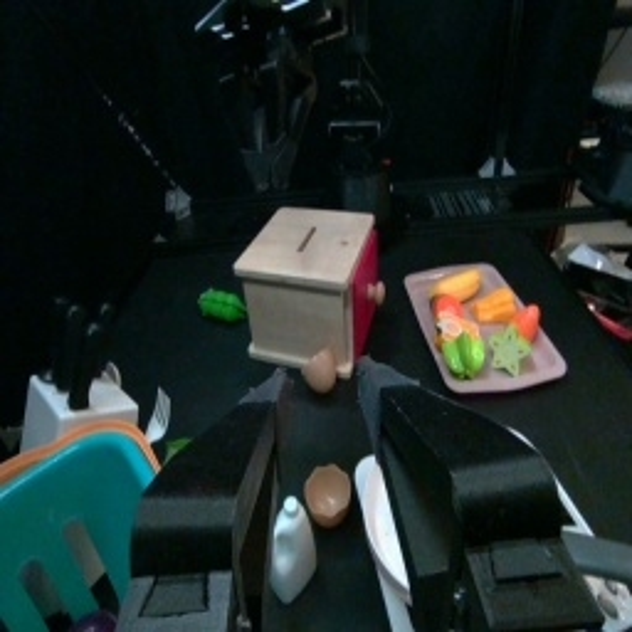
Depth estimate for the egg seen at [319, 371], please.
Close to 46.9 cm.
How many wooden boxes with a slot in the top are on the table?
One
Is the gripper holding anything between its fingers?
No, the gripper's fingers are open and it isn't holding anything.
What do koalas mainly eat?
Eucalyptus leaves
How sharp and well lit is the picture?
The picture is a little blurry and rather dark, especially in the background.
